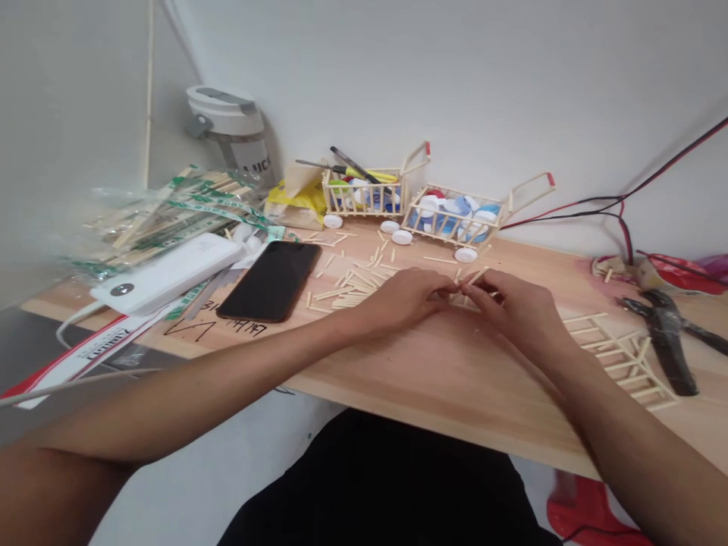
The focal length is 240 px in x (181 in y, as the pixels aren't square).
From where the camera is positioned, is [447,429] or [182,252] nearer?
[447,429]

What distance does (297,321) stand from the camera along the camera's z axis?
0.291 meters

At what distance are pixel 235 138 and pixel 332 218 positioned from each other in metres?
0.223

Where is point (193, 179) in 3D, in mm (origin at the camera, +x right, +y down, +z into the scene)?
(-231, -169, 352)

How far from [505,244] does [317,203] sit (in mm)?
342

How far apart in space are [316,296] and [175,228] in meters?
0.213

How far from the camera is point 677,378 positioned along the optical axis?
240 mm

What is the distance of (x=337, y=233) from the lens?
1.322 feet

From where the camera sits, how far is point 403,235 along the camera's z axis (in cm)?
36.8

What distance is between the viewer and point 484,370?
246 mm

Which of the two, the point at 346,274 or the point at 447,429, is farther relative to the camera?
the point at 346,274

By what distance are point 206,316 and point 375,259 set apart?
0.751 feet

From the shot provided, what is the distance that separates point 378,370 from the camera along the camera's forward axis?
25.0cm

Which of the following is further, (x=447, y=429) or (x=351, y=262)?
(x=351, y=262)

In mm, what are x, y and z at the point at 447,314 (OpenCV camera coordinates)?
(110, 71, 305)

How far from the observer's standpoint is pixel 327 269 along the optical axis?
35.1 cm

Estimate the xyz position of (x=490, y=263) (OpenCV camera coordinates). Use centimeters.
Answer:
(20.6, -2.0, 37.3)

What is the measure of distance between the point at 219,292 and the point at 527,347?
13.73 inches

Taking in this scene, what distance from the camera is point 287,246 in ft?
1.229

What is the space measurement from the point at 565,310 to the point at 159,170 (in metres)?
0.606

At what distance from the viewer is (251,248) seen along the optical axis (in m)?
0.354
